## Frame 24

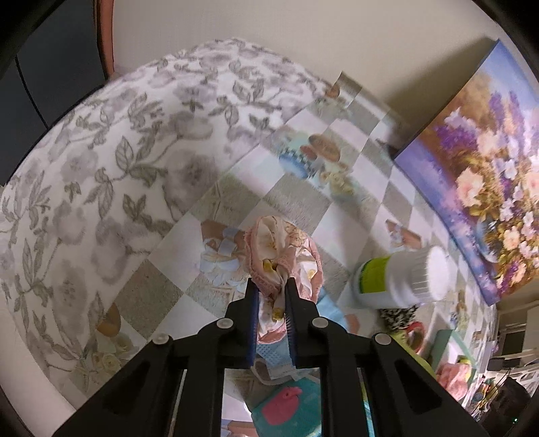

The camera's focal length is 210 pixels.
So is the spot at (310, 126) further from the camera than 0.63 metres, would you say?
Nope.

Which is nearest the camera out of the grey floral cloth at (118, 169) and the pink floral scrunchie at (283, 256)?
pink floral scrunchie

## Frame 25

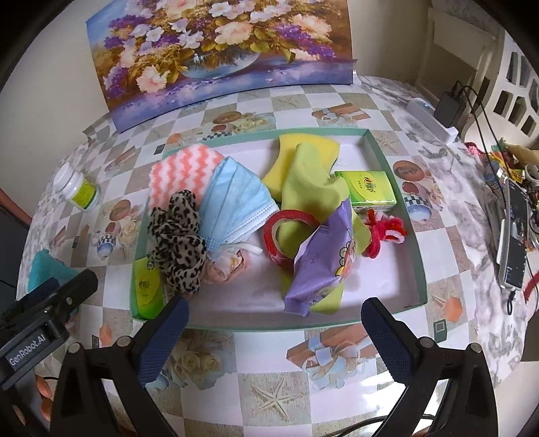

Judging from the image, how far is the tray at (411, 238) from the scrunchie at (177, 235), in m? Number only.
0.214

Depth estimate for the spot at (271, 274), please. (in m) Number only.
0.199

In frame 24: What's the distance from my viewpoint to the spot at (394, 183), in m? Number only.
0.298

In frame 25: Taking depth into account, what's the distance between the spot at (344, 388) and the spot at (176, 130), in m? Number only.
0.464

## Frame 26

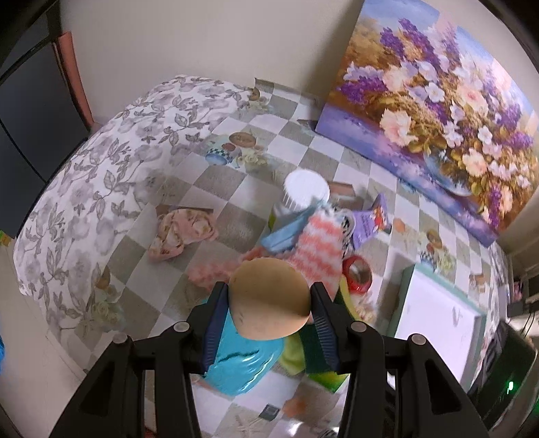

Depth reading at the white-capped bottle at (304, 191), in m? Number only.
0.211

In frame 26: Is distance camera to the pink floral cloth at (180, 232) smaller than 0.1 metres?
Nope.

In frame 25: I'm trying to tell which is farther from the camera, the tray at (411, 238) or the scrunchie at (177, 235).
tray

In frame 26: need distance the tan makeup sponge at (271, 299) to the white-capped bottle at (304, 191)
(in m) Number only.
0.130

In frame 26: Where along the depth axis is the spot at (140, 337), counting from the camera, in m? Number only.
0.202

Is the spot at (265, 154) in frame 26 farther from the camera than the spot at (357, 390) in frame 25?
Yep.

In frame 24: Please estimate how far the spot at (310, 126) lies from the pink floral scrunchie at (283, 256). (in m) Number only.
0.242

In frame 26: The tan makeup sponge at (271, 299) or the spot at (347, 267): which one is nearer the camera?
tan makeup sponge at (271, 299)

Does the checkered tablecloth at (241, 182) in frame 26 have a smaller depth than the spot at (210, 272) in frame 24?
Nope.

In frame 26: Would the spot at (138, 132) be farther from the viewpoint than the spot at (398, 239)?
Yep.

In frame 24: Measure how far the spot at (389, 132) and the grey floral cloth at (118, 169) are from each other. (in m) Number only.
0.448

